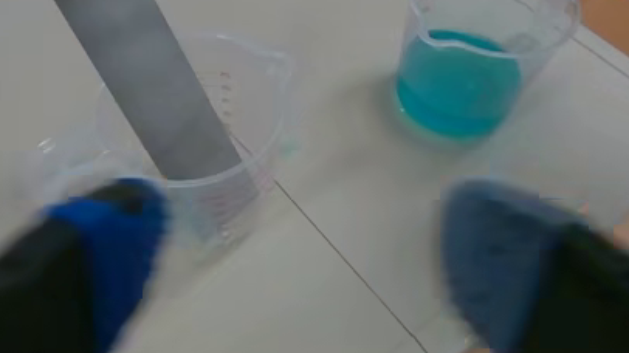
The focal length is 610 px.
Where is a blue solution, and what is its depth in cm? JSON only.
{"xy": [456, 90], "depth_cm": 35.9}
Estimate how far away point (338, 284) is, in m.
0.33
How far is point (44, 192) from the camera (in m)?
0.36
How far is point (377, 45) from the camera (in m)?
0.43
